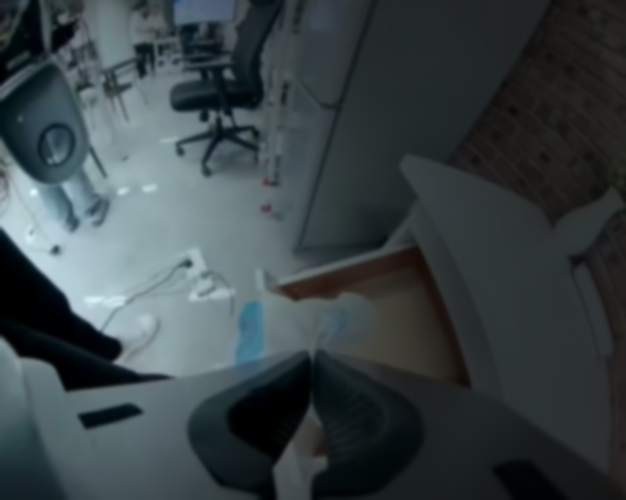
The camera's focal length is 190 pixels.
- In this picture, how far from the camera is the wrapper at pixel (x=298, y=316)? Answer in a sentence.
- Looking through the camera, the wrapper at pixel (x=298, y=316) is about 12 centimetres away.
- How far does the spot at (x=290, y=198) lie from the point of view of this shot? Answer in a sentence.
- The distance between the lens and the spot at (x=290, y=198) is 97 centimetres.
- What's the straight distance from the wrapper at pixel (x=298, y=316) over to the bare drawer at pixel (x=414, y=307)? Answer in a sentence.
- The segment joining the wrapper at pixel (x=298, y=316) and the bare drawer at pixel (x=414, y=307) has a length of 38 centimetres.
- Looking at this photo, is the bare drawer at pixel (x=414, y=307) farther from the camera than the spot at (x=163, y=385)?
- Yes.
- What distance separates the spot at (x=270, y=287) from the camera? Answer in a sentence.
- The picture puts the spot at (x=270, y=287) at a depth of 32 centimetres.
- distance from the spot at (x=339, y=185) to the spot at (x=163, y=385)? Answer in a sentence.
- As the crow flies, the spot at (x=339, y=185) to the spot at (x=163, y=385) is 77 centimetres.
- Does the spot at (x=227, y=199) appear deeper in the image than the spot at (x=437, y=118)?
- Yes.
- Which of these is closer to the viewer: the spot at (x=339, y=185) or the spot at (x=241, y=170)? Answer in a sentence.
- In this photo, of the spot at (x=339, y=185) and the spot at (x=241, y=170), the one closer to the camera is the spot at (x=339, y=185).
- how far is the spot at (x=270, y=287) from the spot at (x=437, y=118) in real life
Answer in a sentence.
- The spot at (x=437, y=118) and the spot at (x=270, y=287) sit about 76 centimetres from each other.
